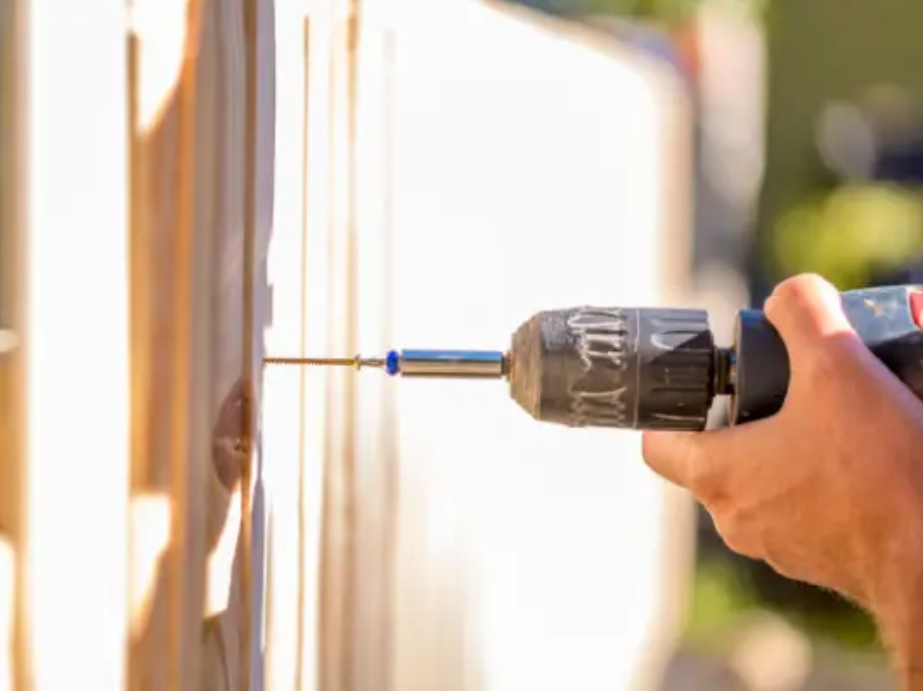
the depth at the drill chuck at (617,368)? Answer: 0.610 m
What is the depth value of pixel (819,409)? Answer: 0.575 m
From the drill chuck at (617,368), how far is pixel (653,347)? Answer: 0.015 m
depth from camera for pixel (49,520) Answer: 0.571 m
What's the z-distance of pixel (653,347) from the camera? Answer: 0.613 m
What depth does the camera see pixel (766,513) at? Answer: 0.600 m
